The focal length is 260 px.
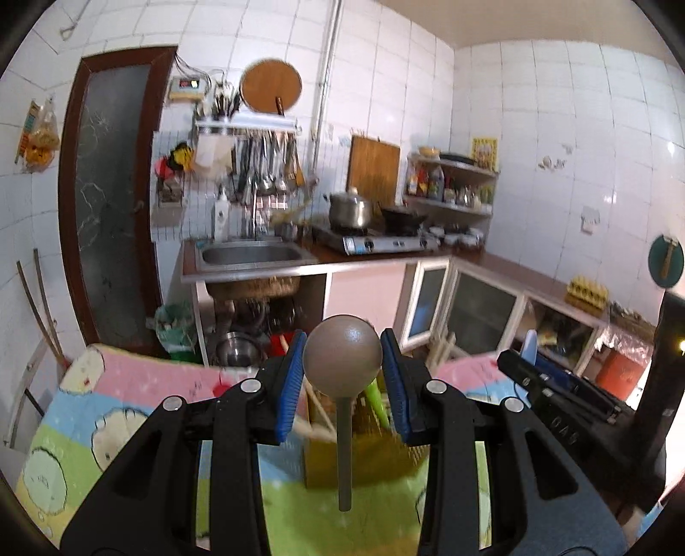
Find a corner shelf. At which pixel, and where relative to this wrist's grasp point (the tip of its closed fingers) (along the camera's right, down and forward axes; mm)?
(454,184), offset (903, -740, 1790)

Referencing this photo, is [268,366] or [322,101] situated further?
[322,101]

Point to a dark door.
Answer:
(111, 197)

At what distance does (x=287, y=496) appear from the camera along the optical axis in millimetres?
234

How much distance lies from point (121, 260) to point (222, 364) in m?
0.832

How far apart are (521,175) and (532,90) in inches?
30.24

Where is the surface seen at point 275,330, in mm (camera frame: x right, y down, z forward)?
(-389, 340, 1482)

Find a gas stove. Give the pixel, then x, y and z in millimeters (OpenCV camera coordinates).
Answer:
(377, 239), at (178, -167, 1341)

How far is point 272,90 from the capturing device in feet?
3.968

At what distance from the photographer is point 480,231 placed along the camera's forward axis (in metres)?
1.923

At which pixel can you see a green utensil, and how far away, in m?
(377, 403), 0.276 m

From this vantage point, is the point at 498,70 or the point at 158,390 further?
the point at 498,70

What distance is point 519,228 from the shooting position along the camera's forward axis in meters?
1.674

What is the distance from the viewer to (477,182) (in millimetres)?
1870

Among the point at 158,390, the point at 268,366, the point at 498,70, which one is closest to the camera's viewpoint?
the point at 268,366

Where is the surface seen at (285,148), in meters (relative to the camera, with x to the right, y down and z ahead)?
(-0.325, -0.707, 1.366)

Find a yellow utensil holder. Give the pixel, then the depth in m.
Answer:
(364,461), 0.237 m

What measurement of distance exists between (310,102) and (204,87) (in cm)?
64.5

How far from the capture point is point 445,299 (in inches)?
66.19

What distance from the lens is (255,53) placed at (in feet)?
3.508

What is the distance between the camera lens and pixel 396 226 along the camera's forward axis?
1568 mm

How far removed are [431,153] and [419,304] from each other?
1.134 m

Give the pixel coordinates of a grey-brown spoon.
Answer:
(342,359)
